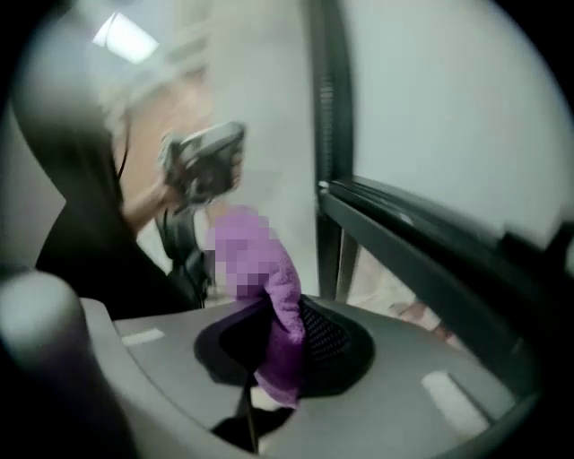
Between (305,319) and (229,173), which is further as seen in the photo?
(229,173)

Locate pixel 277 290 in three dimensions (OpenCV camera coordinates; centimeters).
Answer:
(-0.7, 4.5, 9.2)

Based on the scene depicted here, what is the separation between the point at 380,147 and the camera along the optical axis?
22.5 centimetres

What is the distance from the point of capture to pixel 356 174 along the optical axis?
0.335m

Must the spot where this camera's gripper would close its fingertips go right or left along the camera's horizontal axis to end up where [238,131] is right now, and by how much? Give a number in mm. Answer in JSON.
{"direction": "left", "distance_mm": 64}

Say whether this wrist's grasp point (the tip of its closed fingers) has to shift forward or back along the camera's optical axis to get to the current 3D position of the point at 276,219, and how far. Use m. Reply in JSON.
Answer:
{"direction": "forward", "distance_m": 0.372}

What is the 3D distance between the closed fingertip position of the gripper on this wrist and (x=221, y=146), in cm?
20.6

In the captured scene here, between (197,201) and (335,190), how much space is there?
335 mm

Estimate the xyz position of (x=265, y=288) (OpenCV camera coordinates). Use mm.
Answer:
(-17, 45, 95)

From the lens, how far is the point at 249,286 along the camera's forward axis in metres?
0.092

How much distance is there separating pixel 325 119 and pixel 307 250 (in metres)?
0.446

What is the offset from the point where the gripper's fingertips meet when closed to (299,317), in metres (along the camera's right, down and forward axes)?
(0.015, 0.013, -0.019)

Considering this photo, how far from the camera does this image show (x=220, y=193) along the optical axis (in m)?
0.214

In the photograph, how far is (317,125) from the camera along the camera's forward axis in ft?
0.950

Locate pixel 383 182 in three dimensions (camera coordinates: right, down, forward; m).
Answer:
(0.208, -0.099, 0.252)

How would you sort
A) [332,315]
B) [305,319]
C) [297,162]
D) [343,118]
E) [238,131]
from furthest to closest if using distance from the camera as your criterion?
1. [297,162]
2. [343,118]
3. [238,131]
4. [305,319]
5. [332,315]

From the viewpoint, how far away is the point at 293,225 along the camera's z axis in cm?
49.0

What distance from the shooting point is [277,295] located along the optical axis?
91 millimetres

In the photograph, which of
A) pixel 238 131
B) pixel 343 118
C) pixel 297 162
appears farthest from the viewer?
pixel 297 162

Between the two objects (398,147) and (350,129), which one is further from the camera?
(350,129)

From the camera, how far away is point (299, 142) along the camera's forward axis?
0.369 meters

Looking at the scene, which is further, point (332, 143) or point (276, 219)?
point (276, 219)

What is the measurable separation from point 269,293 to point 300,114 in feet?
1.482

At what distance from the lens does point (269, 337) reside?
8.7 cm

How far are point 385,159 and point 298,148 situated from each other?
0.249m

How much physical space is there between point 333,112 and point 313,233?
38.8 centimetres

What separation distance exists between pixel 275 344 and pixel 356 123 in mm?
426
